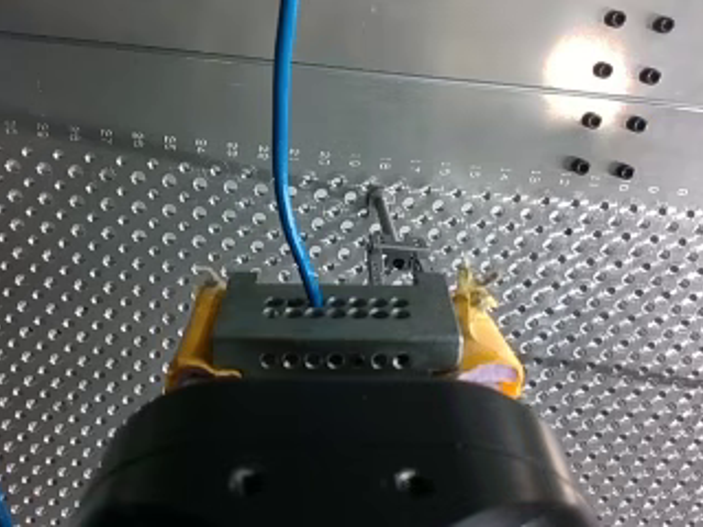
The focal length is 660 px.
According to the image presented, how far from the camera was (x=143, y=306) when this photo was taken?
460 mm

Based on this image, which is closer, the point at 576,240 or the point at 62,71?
the point at 62,71

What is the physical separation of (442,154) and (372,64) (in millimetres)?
73

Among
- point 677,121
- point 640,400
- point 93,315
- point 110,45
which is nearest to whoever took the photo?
point 110,45

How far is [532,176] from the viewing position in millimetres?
440

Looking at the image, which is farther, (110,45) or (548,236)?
(548,236)

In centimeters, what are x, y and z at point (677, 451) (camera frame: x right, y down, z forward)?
(25.7, 14.8, 52.6)

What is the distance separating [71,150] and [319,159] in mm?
160

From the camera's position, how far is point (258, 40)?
1.328ft

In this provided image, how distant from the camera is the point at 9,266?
44.9cm

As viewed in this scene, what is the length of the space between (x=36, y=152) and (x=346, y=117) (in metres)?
0.201

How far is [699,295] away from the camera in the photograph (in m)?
0.475

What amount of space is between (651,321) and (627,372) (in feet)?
0.141

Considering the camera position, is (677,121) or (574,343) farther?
(574,343)

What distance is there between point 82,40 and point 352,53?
0.165m

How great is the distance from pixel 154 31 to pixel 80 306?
0.639 feet

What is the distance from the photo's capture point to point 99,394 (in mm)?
486

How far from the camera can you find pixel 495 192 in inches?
17.43

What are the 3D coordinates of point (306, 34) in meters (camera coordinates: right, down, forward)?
(-0.028, -0.140, 0.404)

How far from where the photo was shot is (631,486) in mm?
536

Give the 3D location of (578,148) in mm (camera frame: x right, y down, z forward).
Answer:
(148, -75, 435)

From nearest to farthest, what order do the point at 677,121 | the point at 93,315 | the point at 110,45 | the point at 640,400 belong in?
the point at 110,45 → the point at 677,121 → the point at 93,315 → the point at 640,400

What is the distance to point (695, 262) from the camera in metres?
0.466
